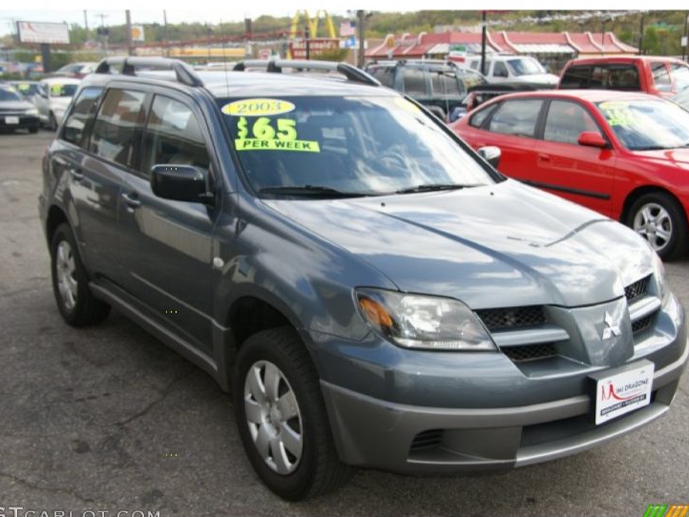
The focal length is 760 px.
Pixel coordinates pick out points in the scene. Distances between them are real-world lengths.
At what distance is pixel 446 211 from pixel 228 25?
1.95 metres

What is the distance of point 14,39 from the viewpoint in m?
80.0

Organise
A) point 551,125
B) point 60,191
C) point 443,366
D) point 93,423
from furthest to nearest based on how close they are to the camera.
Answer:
1. point 551,125
2. point 60,191
3. point 93,423
4. point 443,366

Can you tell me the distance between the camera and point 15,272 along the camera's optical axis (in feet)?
22.0

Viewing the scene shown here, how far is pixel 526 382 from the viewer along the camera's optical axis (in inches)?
103

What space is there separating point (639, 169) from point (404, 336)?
5164 mm

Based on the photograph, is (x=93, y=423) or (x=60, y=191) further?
(x=60, y=191)

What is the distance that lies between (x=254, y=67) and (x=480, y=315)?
3.40 metres

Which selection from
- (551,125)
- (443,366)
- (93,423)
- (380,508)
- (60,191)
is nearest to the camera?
(443,366)

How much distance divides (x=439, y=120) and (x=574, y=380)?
237cm

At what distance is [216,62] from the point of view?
228 inches

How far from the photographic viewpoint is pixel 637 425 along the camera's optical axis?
2945mm

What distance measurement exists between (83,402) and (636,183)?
5268mm

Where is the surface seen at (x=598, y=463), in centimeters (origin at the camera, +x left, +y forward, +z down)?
(-114, 339, 92)

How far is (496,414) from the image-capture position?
2580 millimetres

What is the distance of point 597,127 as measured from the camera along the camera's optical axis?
7.56m

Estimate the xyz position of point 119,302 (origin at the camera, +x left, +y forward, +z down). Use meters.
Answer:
(1.31, 4.47, 0.26)

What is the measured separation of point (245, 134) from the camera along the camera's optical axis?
3647 mm

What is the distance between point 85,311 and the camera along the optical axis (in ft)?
16.6

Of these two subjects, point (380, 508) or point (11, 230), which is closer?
point (380, 508)

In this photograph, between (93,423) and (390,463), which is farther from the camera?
(93,423)

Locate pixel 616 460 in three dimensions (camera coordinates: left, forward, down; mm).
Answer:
(-1226, 3412, 908)

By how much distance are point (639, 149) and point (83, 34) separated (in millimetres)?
82242
